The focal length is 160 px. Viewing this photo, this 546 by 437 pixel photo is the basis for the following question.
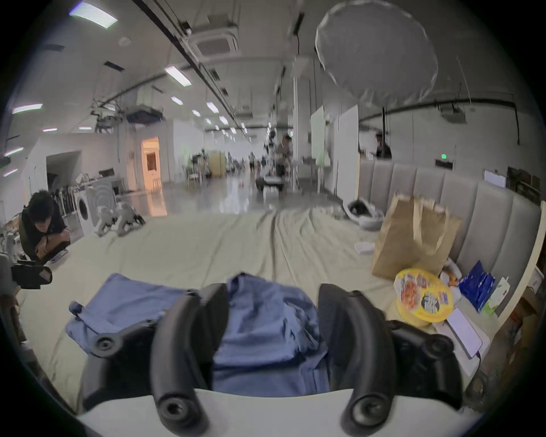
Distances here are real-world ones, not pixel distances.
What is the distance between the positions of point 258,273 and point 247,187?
4363 mm

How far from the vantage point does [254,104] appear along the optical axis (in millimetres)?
6204

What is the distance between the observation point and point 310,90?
15.125 ft

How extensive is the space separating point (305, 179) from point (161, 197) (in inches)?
186.27

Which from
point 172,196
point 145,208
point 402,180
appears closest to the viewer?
point 402,180

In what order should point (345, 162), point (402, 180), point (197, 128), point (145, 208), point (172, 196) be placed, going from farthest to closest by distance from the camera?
1. point (197, 128)
2. point (172, 196)
3. point (145, 208)
4. point (345, 162)
5. point (402, 180)

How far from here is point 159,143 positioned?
5298mm

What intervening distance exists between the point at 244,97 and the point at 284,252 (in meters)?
7.882

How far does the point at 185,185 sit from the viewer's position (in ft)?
18.398

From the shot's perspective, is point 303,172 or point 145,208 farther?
point 303,172

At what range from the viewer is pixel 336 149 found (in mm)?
3119

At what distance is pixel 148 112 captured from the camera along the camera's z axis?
13.455ft

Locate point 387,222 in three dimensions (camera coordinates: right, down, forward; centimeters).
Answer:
(30.1, 0.8, 35.6)

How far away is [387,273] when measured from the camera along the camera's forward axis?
380 millimetres

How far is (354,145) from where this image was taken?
228.8 centimetres

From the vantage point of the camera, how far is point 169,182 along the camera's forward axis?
5879 mm

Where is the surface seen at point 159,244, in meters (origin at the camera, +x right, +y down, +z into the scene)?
(-0.486, 0.110, 0.582)

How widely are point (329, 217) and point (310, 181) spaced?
423.5 cm

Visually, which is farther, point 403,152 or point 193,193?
point 403,152

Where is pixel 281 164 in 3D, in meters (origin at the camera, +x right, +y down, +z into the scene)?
(0.212, -1.382, 3.963)

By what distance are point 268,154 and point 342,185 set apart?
6.284 ft

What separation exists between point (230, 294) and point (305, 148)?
574.8 centimetres
